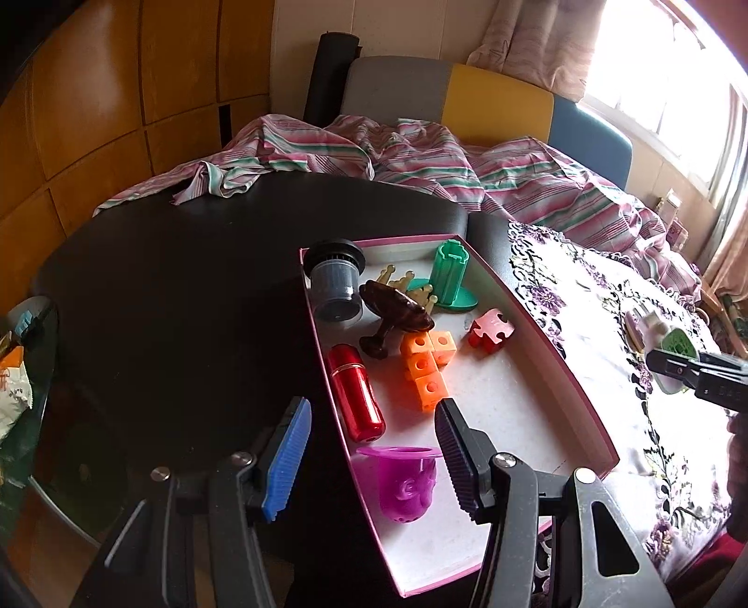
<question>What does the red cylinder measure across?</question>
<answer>1.0 in</answer>
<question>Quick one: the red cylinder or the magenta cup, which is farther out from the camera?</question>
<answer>the red cylinder</answer>
